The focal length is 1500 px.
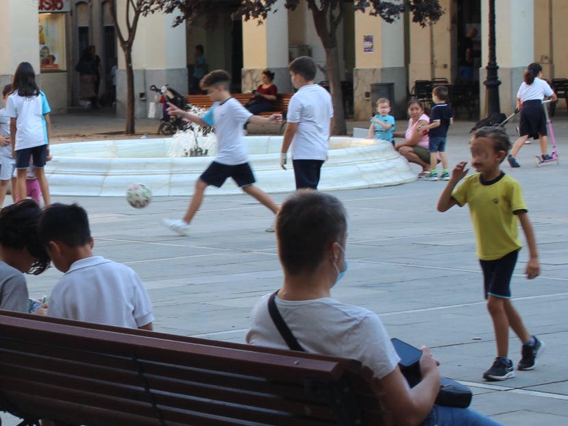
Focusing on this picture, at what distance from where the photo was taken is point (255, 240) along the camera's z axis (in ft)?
46.6

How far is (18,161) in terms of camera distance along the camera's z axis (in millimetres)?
15873

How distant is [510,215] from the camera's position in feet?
26.0

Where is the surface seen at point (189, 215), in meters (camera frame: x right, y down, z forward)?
(-0.91, 0.02, 14.39)

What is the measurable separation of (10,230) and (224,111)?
849 centimetres

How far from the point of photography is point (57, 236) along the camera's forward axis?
5.45 meters

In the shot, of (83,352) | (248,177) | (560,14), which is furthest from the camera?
(560,14)

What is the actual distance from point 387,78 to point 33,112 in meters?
22.2

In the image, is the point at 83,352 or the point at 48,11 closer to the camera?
the point at 83,352

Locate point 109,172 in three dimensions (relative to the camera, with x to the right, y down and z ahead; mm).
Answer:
(-2207, -507, 18938)

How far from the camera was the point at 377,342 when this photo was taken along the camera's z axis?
14.1 feet

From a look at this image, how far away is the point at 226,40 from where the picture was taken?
44.2 metres

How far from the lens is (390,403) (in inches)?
169

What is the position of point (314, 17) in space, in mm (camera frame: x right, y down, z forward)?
(599, -3812, 29256)

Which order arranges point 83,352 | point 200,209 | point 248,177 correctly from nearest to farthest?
point 83,352, point 248,177, point 200,209

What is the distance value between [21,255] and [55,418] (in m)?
0.95

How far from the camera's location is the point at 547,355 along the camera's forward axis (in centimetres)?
841

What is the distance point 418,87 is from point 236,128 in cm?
2355

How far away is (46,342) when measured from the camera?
487cm

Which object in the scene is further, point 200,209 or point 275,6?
point 275,6

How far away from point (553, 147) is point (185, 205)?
7703 millimetres

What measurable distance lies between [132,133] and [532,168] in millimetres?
12040

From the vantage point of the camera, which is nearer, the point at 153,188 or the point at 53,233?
the point at 53,233
